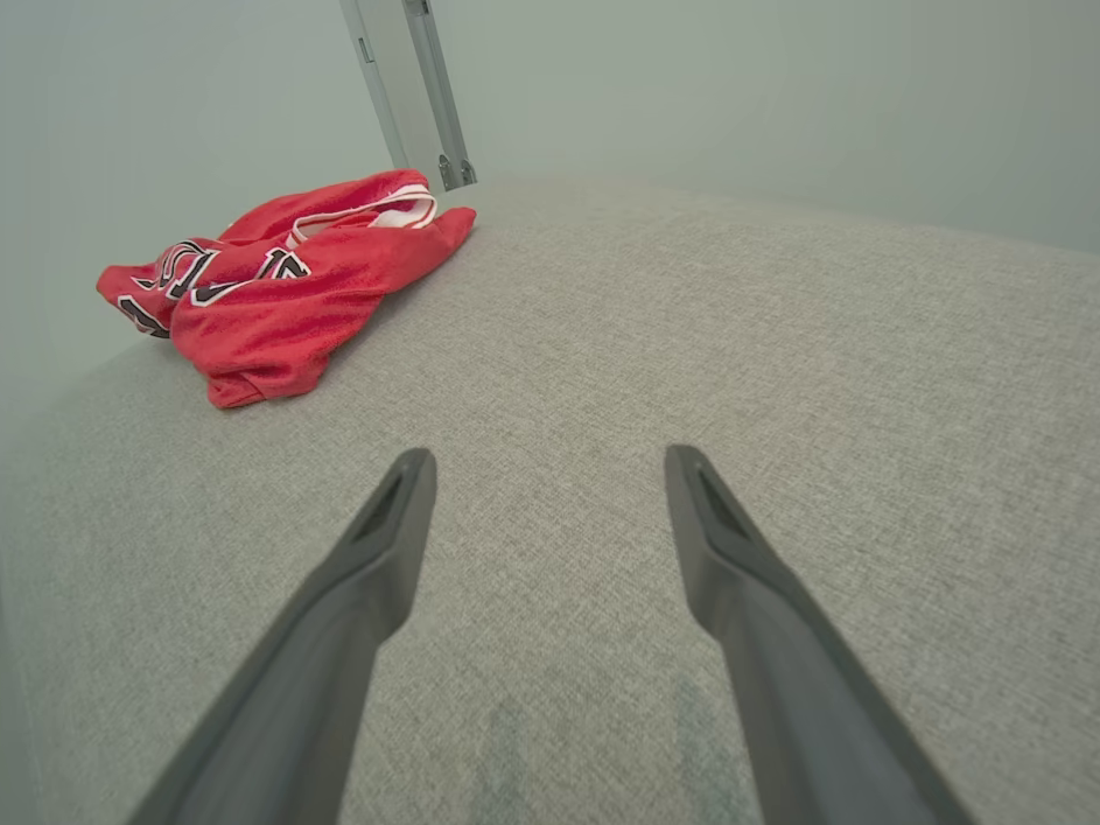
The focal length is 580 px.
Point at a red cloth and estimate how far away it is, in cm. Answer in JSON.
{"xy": [266, 293], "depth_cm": 30.7}
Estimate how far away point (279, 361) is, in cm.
28.5
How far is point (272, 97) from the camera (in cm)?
84.7
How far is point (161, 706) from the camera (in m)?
0.190
